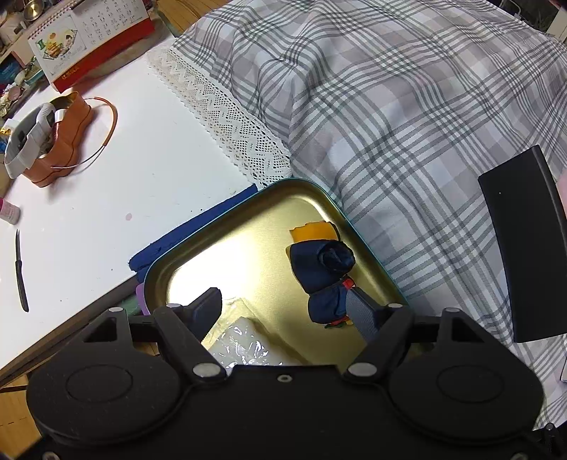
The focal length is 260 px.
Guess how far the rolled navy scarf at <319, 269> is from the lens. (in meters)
Its depth is about 0.202 m.
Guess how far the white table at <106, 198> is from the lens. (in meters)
Its depth is about 0.300 m.
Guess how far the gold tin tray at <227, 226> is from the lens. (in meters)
Its depth is about 0.256 m.
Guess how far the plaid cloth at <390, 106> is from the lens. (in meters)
Its depth is about 0.215 m.
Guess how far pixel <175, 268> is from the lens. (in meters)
Its depth is about 0.250 m.
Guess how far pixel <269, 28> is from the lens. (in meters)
Its depth is about 0.278 m.
